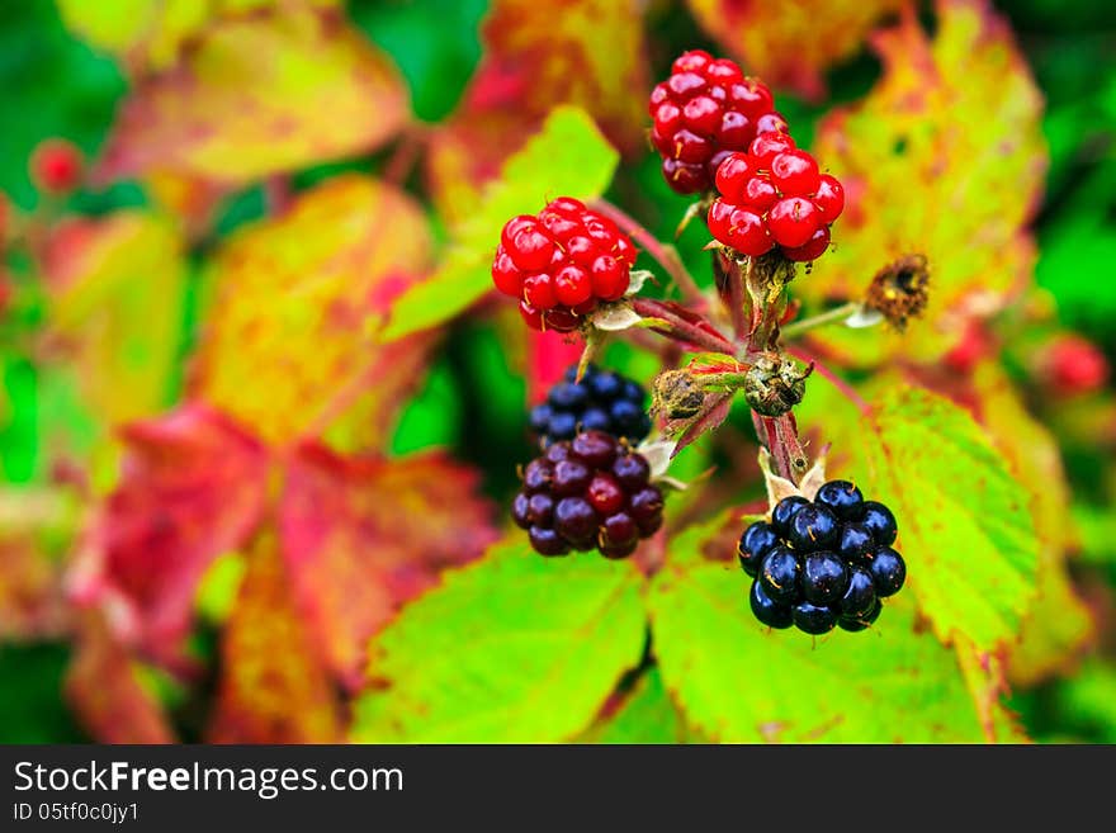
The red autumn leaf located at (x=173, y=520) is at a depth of 24.1 centimeters.
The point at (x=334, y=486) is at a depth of 23.8 centimeters.
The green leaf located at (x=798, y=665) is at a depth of 18.4 centimeters.
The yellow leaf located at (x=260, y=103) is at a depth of 25.7 centimeters.
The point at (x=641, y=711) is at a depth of 19.6 centimeters.
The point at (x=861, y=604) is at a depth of 15.2 centimeters.
